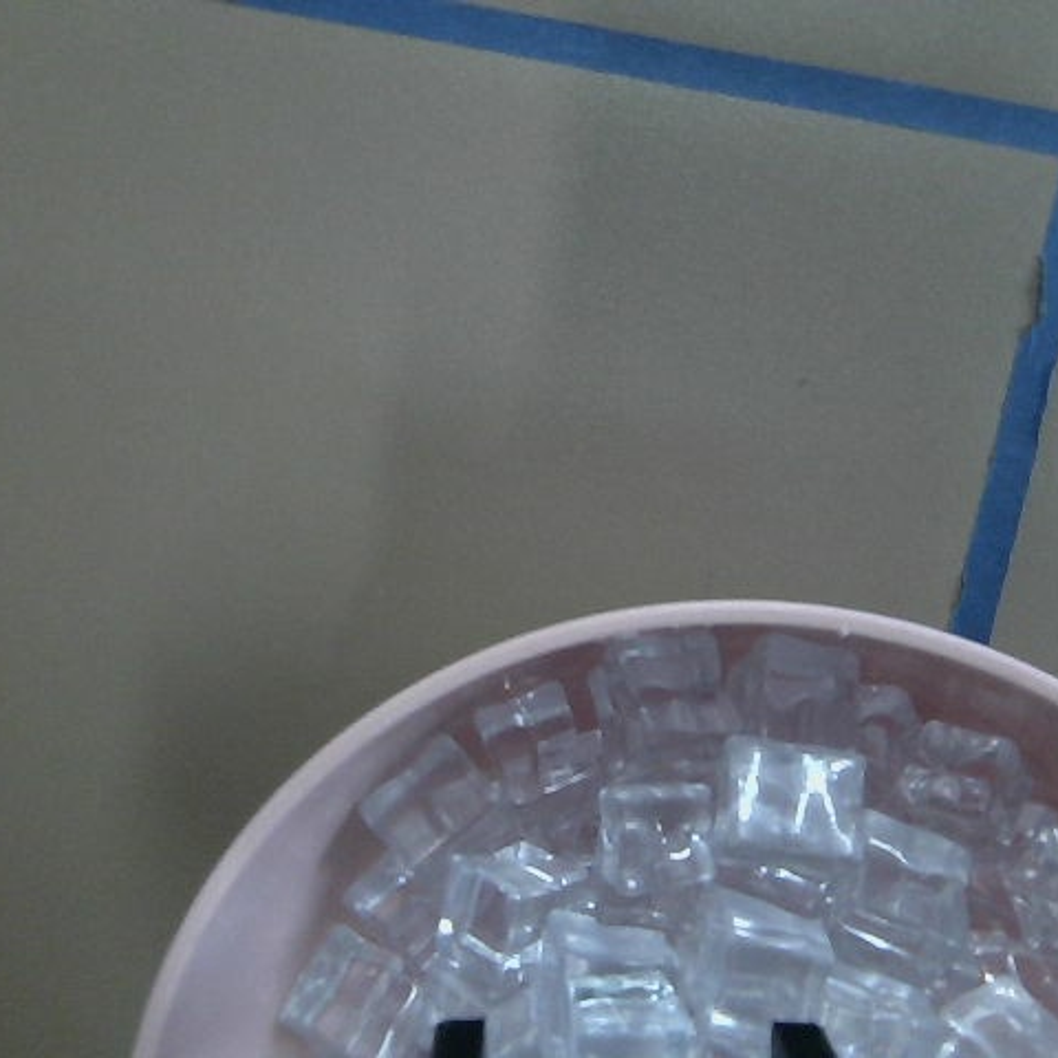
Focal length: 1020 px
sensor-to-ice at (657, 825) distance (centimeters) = 19.1
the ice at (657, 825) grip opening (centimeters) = 2.1
